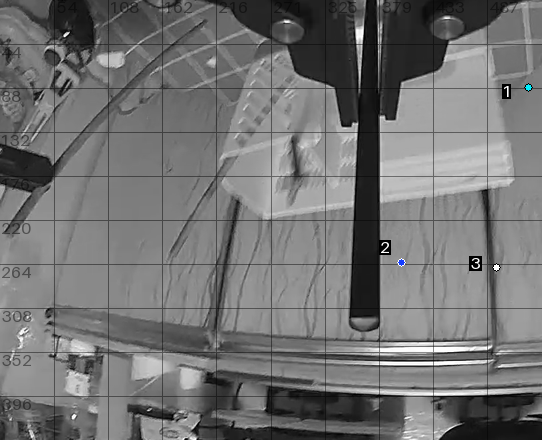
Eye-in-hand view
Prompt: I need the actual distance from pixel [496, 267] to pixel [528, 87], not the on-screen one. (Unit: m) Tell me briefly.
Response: The distance from pixel [496, 267] to pixel [528, 87] is 0.408 m.

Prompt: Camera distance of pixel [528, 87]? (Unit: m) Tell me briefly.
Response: The camera sees pixel [528, 87] at a depth of 0.687 m.

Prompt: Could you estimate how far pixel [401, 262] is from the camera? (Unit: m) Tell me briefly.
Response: In camera coordinates, pixel [401, 262] has a depth of 0.631 m.

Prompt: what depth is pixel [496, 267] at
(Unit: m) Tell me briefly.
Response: Seen from the camera, pixel [496, 267] lies at a depth of 0.571 m.

